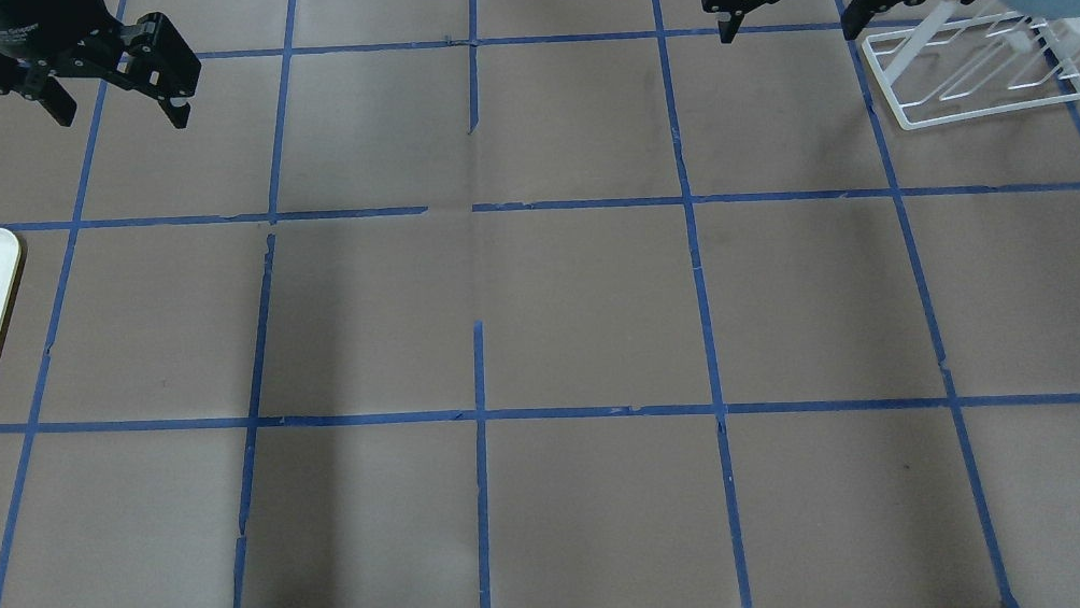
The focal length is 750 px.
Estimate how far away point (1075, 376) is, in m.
0.772
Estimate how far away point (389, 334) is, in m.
0.829
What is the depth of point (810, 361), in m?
0.793
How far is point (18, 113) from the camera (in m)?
0.980
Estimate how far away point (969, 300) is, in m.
0.805
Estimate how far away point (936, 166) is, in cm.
87.1
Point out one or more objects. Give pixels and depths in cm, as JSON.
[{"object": "white wire cup rack", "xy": [934, 73], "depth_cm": 91.5}]
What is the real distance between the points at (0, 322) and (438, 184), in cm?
52.6
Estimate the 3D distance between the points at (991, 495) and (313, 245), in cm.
73.7
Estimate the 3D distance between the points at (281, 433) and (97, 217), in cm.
35.5
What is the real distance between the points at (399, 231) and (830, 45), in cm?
59.3
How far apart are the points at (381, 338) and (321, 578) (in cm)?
24.3
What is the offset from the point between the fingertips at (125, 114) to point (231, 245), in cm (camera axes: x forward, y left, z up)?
30.2, 0.9, -11.2
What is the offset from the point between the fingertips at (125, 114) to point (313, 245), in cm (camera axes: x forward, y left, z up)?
29.0, -9.0, -11.2
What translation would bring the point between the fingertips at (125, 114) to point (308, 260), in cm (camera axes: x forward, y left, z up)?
28.7, -8.4, -12.9
